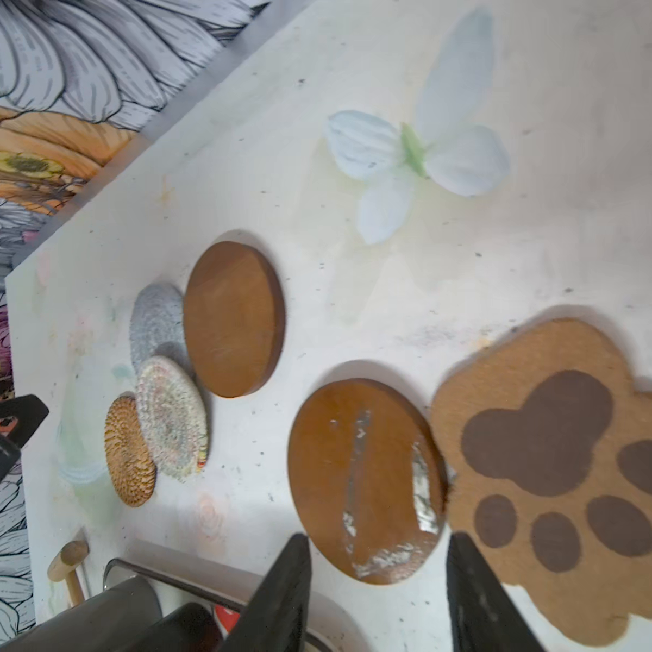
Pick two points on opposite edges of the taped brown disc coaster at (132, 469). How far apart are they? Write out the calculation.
Real span ≈ 10.7 cm
Edge pixels: (111, 404), (143, 503)
Span in pixels = √((143 − 111)² + (503 − 404)²) = 104 px
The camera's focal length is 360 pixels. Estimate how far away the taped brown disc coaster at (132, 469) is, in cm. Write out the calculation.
Distance = focal length × real span ÷ span in pixels = 360 × 10.7 ÷ 104 = 37.0 cm
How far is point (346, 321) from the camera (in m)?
0.225
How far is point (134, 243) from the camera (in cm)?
36.9
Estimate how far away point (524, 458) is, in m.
0.165
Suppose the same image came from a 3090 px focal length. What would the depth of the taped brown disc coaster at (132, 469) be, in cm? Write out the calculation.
Distance = focal length × real span ÷ span in pixels = 3090 × 10.7 ÷ 104 = 317.9 cm
